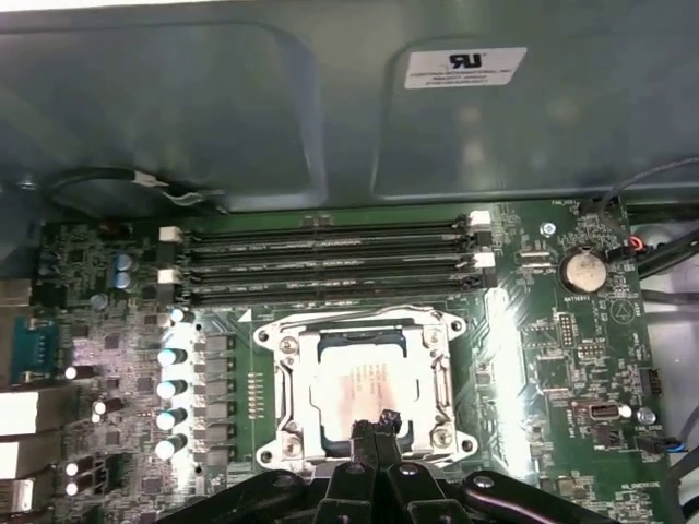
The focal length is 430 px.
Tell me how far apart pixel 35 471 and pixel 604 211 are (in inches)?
11.75

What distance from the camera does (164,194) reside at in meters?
0.199

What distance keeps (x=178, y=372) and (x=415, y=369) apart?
0.114 m

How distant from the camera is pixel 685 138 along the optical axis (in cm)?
16.9

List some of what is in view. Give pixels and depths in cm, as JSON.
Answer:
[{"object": "flat silvery square cpu", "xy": [356, 391], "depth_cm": 20.1}, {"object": "green motherboard", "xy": [546, 360], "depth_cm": 21.2}]

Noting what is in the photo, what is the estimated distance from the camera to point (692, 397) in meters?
0.222

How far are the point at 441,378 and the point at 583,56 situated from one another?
14.3 cm

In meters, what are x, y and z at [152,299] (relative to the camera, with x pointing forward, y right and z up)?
(0.216, -0.098, -0.016)

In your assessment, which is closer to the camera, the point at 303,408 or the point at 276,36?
the point at 276,36

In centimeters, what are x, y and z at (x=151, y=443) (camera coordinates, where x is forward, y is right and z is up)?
(20.4, -9.4, -8.4)

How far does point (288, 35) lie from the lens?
104 mm

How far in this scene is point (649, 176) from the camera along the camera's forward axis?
19.3cm

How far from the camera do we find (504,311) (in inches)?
8.50

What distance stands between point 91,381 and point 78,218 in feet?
0.266

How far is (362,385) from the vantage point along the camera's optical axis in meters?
0.202

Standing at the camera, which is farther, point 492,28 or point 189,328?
point 189,328

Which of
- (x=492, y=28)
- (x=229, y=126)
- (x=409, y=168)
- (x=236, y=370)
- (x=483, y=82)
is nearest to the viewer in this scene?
(x=492, y=28)

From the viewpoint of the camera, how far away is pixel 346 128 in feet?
0.488
